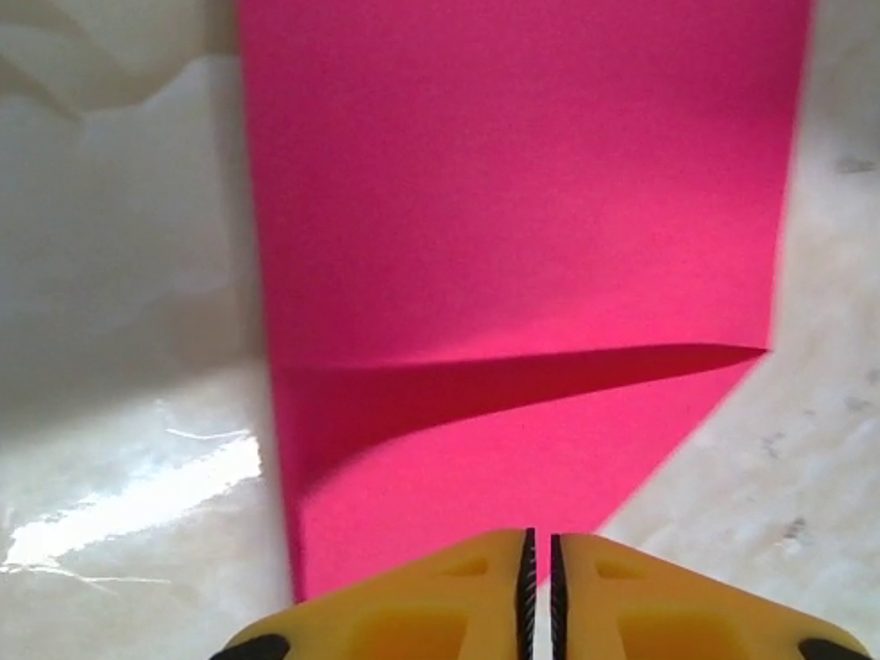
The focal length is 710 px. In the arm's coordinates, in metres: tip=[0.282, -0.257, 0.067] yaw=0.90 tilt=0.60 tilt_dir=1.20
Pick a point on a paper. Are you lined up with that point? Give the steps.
Paper: pixel (521, 83)
Spot straight below the gripper: (399, 423)
Error right in the picture ≈ 0.026 m
Error up in the picture ≈ 0.062 m
Picture right, in the arm's axes = (cos(yaw), sin(yaw)) = (cos(0.90), sin(0.90)) = (0.622, 0.783)
Picture up, in the arm's axes = (-sin(yaw), cos(yaw)) = (-0.783, 0.622)
Move = error right × picture right + error up × picture up = 0.026 × (0.622, 0.783) + 0.062 × (-0.783, 0.622) = (-0.032, 0.059) m
Target = tip + move = (0.282, -0.257) + (-0.032, 0.059) = (0.250, -0.198) m
Length of the move = √((-0.032)² + 0.059²) = 0.067 m
Lined up (within 0.02 m)? 0.067 ≥ 0.02, so no
